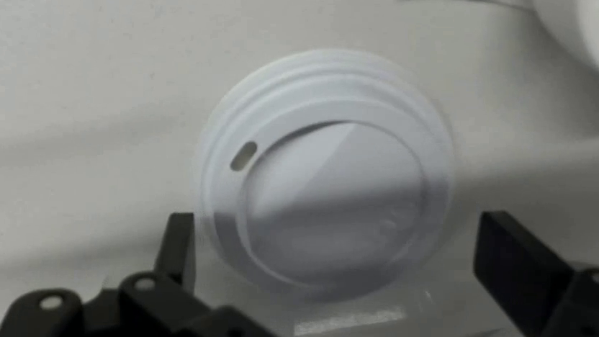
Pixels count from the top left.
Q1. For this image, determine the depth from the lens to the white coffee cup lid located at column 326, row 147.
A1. The distance from the camera to the white coffee cup lid located at column 326, row 147 is 6.9 in.

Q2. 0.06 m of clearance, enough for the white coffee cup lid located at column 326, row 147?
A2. Nope.

